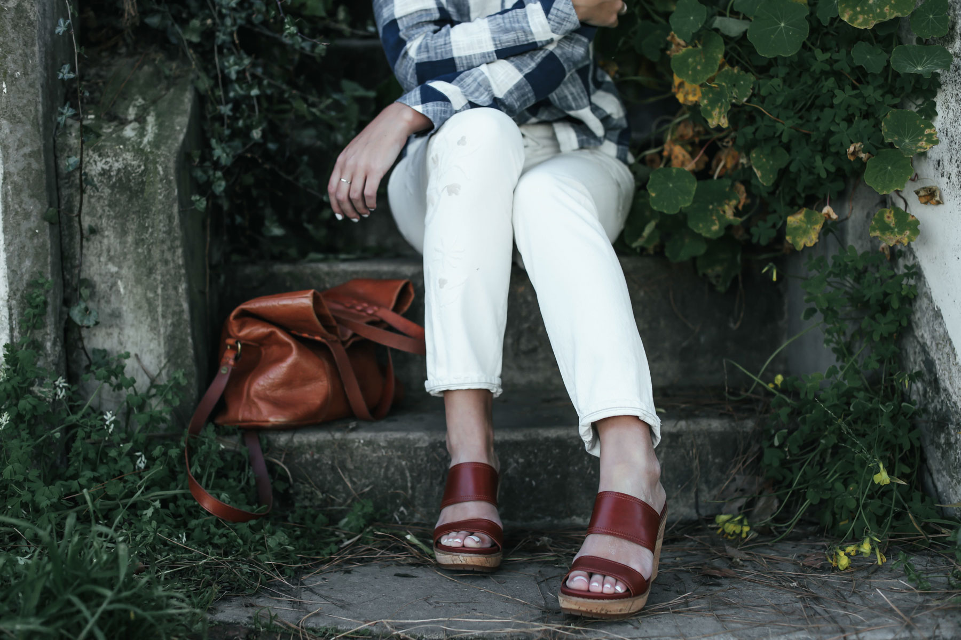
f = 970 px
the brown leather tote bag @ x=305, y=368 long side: 0.44 metres
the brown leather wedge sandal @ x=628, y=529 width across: 0.10 metres
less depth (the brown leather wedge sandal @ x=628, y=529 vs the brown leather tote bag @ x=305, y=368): the brown leather wedge sandal
